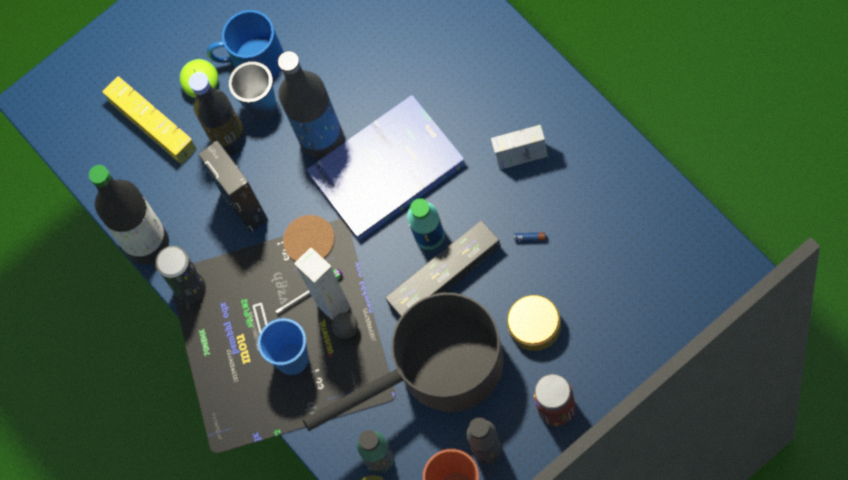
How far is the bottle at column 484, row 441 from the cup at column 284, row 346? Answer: 0.40 m.
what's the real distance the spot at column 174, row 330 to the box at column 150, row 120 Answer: 0.92 m.
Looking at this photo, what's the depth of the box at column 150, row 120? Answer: 3.54 m.
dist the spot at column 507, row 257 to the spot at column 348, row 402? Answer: 0.38 m.
